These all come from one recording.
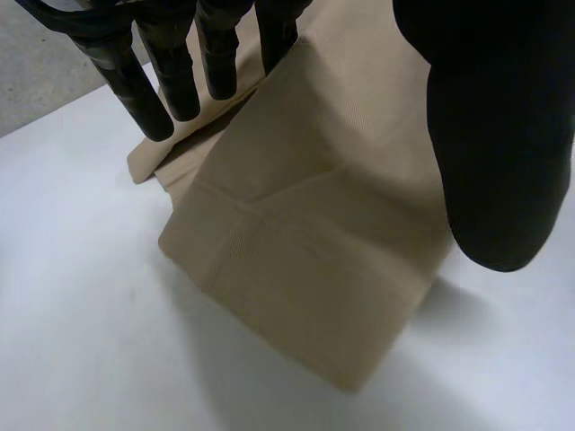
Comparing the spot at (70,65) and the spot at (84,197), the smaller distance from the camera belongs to the spot at (84,197).
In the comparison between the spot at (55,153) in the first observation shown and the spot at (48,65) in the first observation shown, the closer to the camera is the spot at (55,153) in the first observation shown.
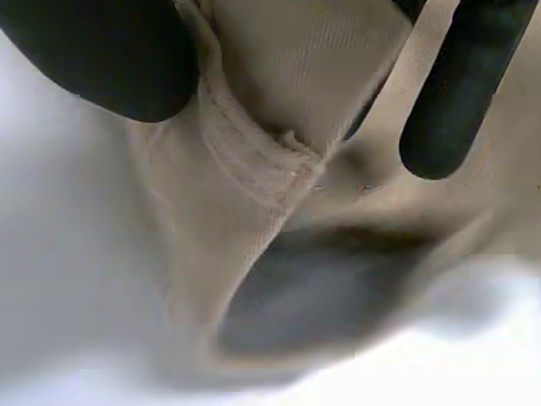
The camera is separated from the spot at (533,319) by 492 millimeters.
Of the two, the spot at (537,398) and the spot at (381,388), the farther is the spot at (537,398).
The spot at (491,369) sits 374 millimeters from the camera.
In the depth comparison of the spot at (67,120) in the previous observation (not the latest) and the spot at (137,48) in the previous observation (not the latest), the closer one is the spot at (67,120) in the previous observation (not the latest).
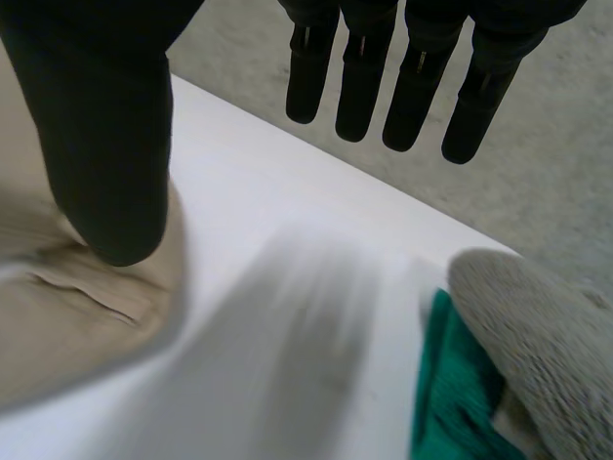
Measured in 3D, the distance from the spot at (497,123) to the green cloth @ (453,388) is 409 millimeters.
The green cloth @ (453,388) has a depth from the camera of 198 millimeters.
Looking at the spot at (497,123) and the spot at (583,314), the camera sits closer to the spot at (583,314).
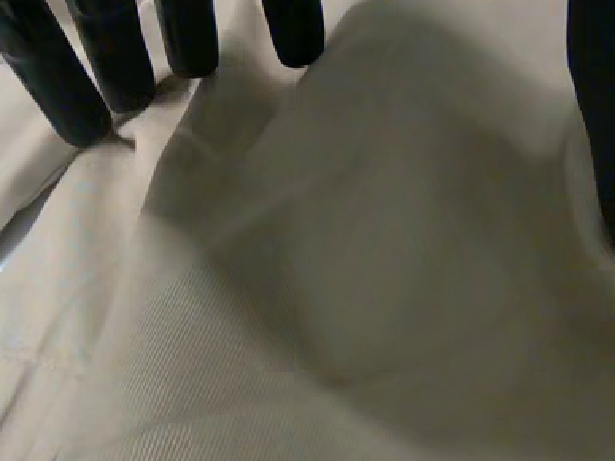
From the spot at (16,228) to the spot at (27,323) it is 91 millimeters.
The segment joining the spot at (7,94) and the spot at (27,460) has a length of 194 millimeters.
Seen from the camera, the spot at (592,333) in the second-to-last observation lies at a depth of 176 millimeters.
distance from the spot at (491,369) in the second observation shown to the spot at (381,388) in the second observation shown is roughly 135 millimeters
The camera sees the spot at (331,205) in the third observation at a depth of 417 millimeters.
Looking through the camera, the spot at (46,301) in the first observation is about 192 millimeters away.
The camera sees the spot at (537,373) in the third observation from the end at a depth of 438 millimeters.
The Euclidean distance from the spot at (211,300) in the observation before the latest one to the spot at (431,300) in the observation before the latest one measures 197 millimeters.
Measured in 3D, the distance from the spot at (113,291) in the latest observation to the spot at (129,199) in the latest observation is 44 millimeters.
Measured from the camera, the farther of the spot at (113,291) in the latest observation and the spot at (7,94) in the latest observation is the spot at (7,94) in the latest observation.
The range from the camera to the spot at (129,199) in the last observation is 234 millimeters.
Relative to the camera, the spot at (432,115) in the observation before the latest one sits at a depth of 513 millimeters.
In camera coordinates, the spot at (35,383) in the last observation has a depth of 187 millimeters.
